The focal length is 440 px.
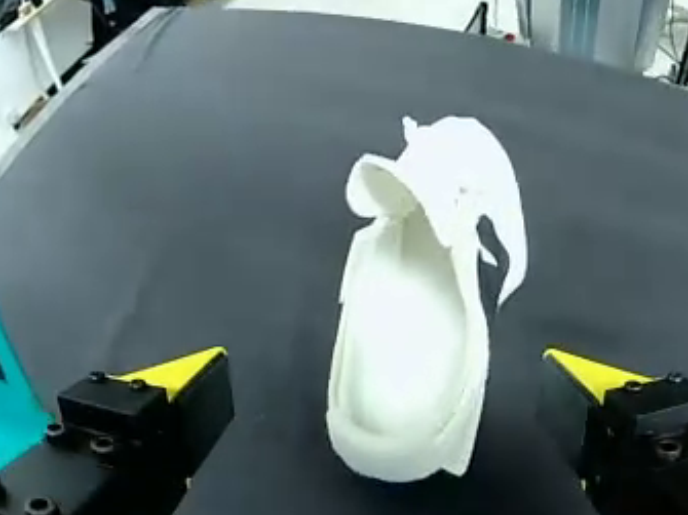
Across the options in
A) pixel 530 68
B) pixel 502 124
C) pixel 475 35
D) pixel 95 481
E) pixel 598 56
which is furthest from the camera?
pixel 598 56

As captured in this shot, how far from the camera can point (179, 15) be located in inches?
29.93

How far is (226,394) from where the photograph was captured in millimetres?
104

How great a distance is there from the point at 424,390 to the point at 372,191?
11.0cm

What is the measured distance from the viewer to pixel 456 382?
0.732 ft

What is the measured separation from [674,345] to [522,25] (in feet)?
2.603

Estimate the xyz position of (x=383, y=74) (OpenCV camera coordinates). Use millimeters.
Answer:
(44, -216, 481)

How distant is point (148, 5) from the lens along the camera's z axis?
1759mm

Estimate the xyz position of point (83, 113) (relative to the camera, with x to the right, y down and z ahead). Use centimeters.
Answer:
(-48.1, -23.7, 65.4)

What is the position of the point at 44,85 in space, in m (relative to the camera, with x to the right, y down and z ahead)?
(-2.051, -1.038, 2.227)

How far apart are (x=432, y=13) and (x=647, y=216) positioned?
189.9 centimetres

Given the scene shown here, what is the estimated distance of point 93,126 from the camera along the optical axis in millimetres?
616

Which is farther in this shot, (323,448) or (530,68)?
(530,68)

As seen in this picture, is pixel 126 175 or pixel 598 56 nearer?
pixel 126 175

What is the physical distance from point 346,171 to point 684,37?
5.176 ft

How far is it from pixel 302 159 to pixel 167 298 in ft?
0.651

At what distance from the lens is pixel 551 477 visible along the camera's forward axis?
0.242 m

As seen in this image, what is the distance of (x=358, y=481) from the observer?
277 millimetres

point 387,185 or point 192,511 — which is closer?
point 387,185

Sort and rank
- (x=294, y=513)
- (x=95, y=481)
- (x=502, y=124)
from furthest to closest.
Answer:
1. (x=502, y=124)
2. (x=294, y=513)
3. (x=95, y=481)

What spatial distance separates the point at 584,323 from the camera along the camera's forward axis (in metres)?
0.286

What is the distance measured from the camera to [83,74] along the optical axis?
0.753 meters

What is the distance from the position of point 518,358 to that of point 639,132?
0.266 metres
